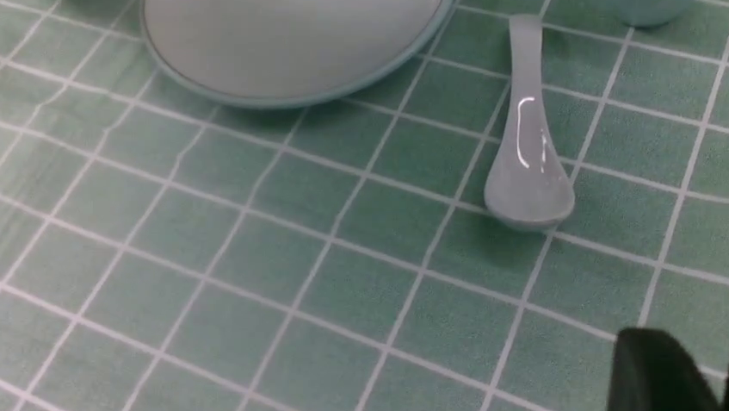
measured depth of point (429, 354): 339 millimetres
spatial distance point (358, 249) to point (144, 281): 104 millimetres
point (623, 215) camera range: 354 millimetres
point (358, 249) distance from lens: 370 millimetres
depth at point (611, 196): 360 millimetres
